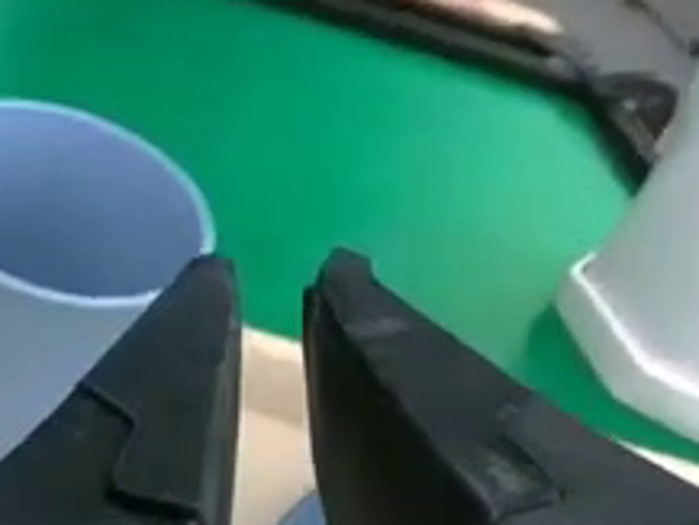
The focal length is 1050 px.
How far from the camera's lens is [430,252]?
562mm

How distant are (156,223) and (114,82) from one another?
28.2 cm

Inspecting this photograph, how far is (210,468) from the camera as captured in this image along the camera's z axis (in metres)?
0.068

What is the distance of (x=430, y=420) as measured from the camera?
7.4 centimetres

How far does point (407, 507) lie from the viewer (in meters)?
0.076

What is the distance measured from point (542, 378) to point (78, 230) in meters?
0.278

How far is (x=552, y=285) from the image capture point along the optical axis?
0.586m

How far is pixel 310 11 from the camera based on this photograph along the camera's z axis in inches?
29.14

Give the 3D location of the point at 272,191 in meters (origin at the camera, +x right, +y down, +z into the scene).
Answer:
(-0.041, -0.037, 0.543)

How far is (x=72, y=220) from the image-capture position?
0.998 feet

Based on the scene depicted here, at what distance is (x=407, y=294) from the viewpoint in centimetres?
52.6

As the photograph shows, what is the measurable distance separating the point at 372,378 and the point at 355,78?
0.616 metres

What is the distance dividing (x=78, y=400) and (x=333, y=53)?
0.646 m

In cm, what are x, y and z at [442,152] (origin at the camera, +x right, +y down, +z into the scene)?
(5.5, -6.8, 65.8)

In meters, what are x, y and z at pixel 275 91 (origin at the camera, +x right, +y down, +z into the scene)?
(-0.046, -0.103, 0.628)

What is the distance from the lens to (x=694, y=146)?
1.620ft

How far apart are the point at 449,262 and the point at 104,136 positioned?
291mm

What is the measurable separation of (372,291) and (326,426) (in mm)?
13
